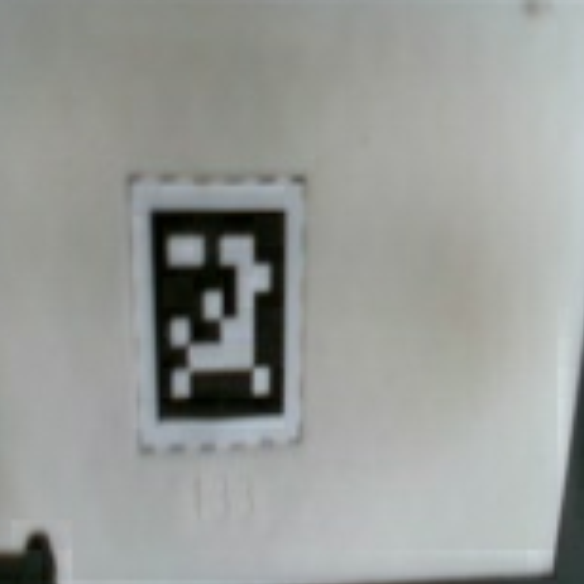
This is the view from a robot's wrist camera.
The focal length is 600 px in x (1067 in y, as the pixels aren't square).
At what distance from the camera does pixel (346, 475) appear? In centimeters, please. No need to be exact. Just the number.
10

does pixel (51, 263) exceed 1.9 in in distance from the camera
Yes

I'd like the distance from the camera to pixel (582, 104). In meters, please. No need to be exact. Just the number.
0.09

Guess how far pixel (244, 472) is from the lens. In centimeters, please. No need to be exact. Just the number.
10

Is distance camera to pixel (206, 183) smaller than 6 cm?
No

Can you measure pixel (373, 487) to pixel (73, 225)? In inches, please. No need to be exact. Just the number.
2

